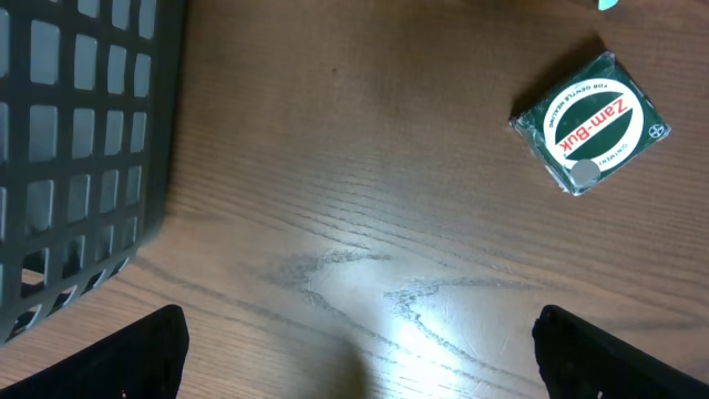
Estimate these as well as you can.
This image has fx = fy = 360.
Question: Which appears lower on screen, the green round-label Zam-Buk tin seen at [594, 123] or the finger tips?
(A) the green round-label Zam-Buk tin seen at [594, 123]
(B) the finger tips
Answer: B

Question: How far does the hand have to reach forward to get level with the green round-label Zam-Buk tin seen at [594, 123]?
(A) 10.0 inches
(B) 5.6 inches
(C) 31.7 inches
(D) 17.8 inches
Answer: B

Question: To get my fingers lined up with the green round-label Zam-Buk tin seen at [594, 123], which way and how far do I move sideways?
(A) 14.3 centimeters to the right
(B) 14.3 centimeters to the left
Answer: A

